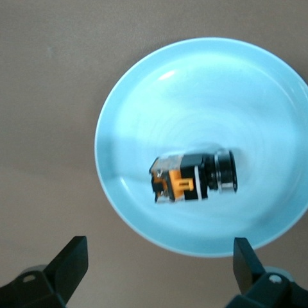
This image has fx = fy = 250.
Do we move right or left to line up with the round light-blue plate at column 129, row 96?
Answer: left
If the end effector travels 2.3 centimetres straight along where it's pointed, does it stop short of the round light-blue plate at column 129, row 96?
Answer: yes
